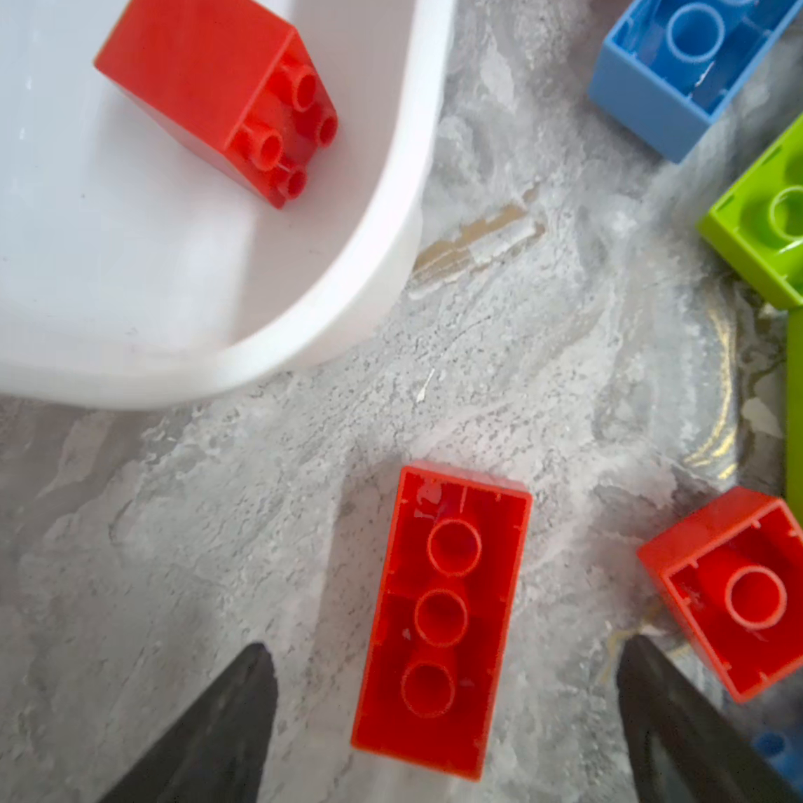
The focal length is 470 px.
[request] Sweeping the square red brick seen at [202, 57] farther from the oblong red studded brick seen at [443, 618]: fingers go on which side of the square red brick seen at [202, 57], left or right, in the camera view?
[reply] right
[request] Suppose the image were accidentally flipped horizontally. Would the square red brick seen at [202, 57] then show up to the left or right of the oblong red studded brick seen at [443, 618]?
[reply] right
